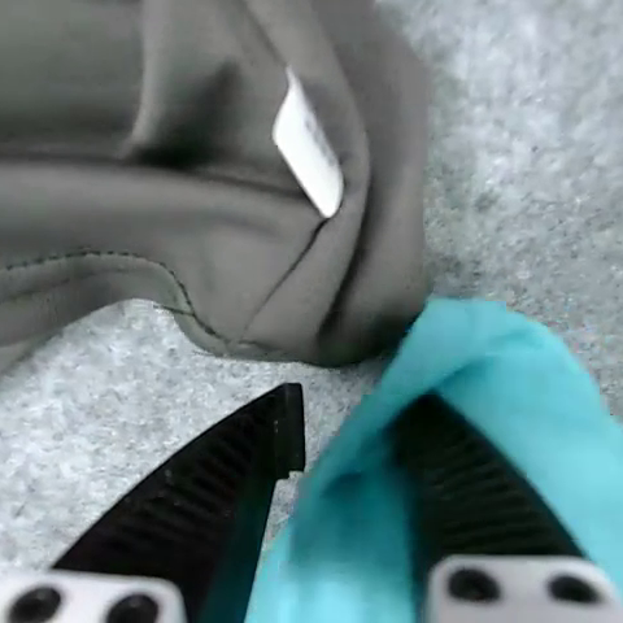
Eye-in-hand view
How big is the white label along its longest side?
1.8 cm

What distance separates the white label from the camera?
7.6 cm

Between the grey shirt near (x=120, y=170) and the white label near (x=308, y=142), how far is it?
2.7 cm

